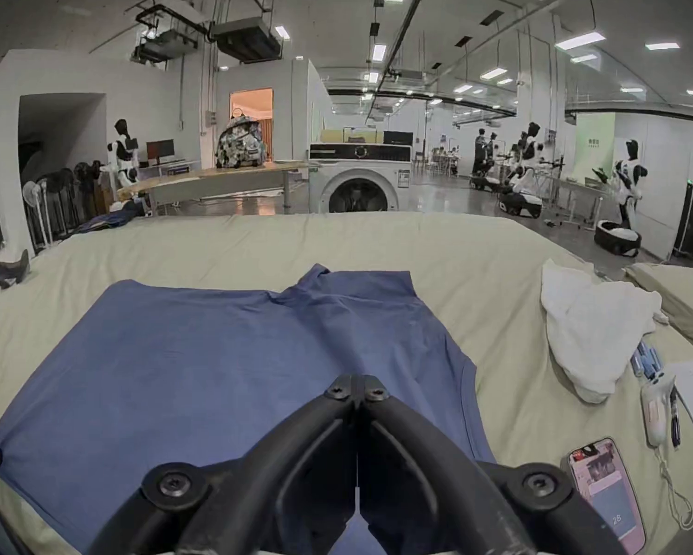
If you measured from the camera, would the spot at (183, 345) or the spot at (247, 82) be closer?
the spot at (183, 345)
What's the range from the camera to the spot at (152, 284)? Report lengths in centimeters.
47.3 centimeters
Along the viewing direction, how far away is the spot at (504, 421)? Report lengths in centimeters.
23.0 centimeters
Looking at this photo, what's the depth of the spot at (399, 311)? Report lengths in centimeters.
40.3 centimeters
